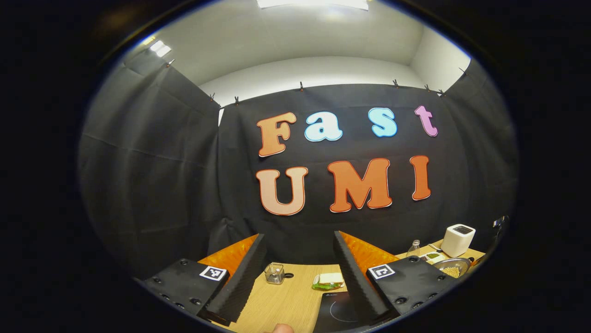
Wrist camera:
[request] is the surface at (386, 196) closer than 1000 millimetres to the camera
Write 1 for yes and 0 for no.
[reply] 1
[request] depth from camera for the surface at (296, 193)
No need to be exact. Say it as you would aloud.
[reply] Eight hundred five millimetres.
[request] Estimate how far from the lens the surface at (376, 109) is. No need to be exact. Say it as you would aloud.
[reply] Seven hundred eighty-two millimetres.
[request] Give me the range from the camera to the surface at (185, 211). No need to be exact. Say it as you would aloud.
[reply] Five hundred fifty-five millimetres.
[request] Figure out whether the surface at (242, 160) or the surface at (355, 174) is nearer the camera.
[reply] The surface at (355, 174).
[request] Along the viewing direction, how far away is the surface at (308, 169)? No need to be exact. Say it as you would aloud.
[reply] Eight hundred sixteen millimetres.
